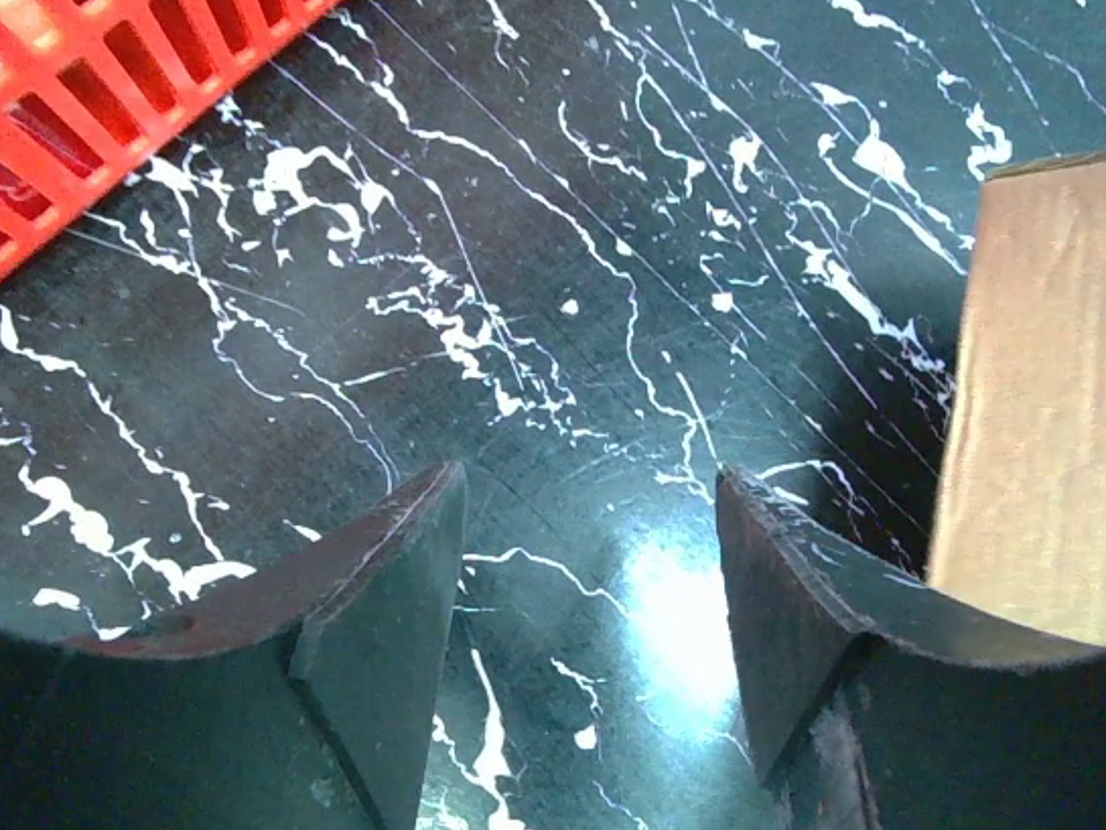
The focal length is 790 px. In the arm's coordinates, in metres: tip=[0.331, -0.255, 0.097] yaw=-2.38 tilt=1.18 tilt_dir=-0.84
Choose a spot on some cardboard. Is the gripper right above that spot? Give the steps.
Cardboard: at (1088, 508)
Going straight down, the gripper lands at: (566, 540)
Offset right in the picture ≈ 0.099 m
Offset up in the picture ≈ -0.003 m
Picture right, in the arm's axes = (cos(yaw), sin(yaw)) = (cos(-2.38), sin(-2.38)) = (-0.724, -0.690)
Picture up, in the arm's axes = (-sin(yaw), cos(yaw)) = (0.690, -0.724)
Move = offset right × picture right + offset up × picture up = 0.099 × (-0.724, -0.690) + (-0.003) × (0.690, -0.724) = (-0.074, -0.066) m
New position = tip + move = (0.331, -0.255) + (-0.074, -0.066) = (0.257, -0.321) m
Distance to move = √((-0.074)² + (-0.066)²) = 0.099 m
Lined up (within 0.02 m)? 0.099 ≥ 0.02, so no
